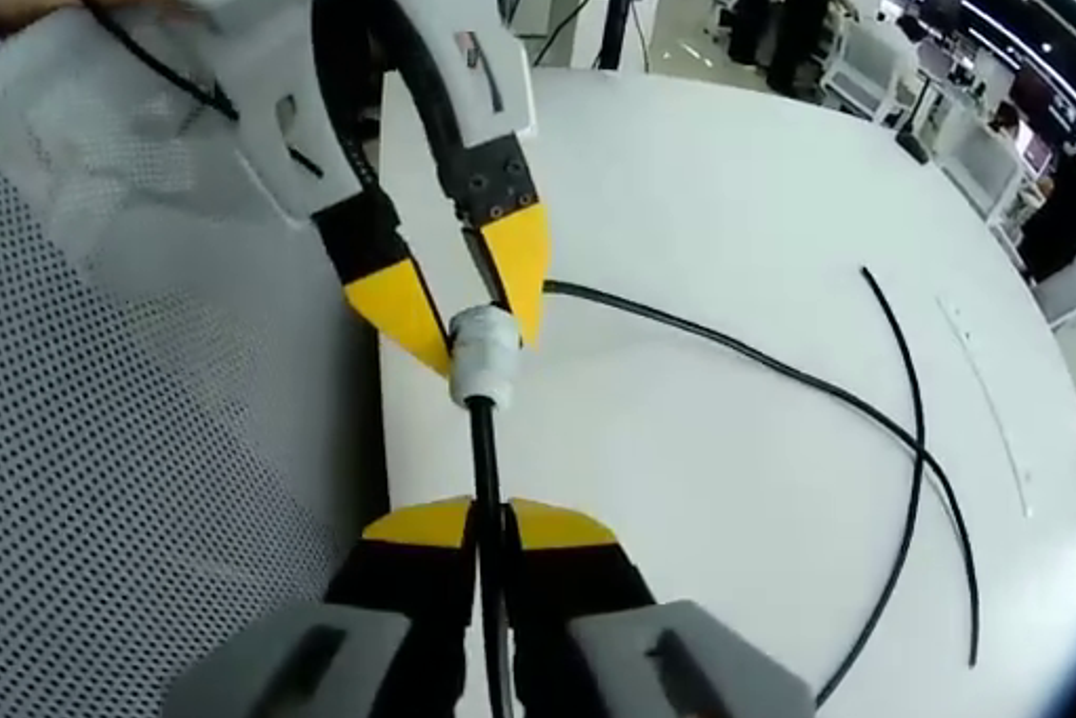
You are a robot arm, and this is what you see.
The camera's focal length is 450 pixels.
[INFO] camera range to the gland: 125 millimeters
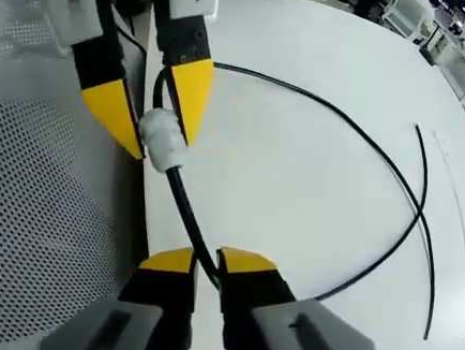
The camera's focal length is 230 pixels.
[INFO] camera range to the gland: 104 millimeters
